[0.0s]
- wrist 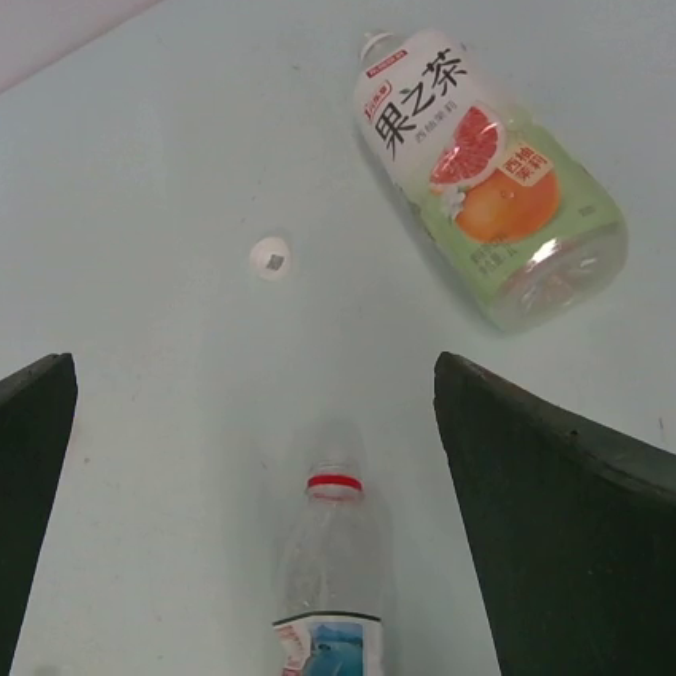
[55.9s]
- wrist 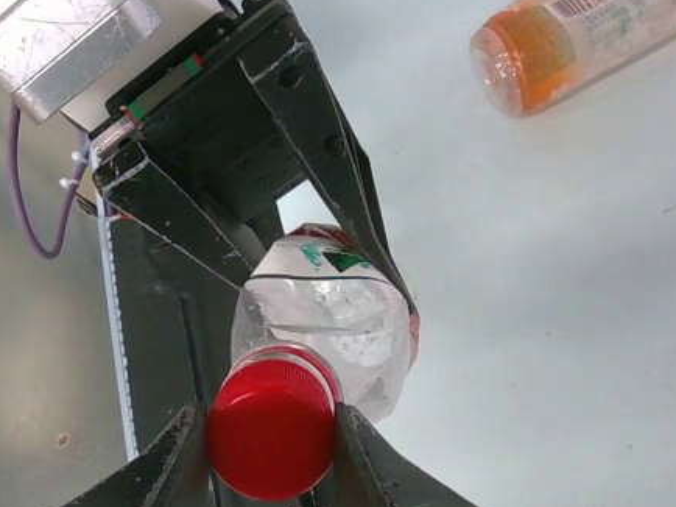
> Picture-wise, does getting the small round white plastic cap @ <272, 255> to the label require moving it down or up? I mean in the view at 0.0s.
down
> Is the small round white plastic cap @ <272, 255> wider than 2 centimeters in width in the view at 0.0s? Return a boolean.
True
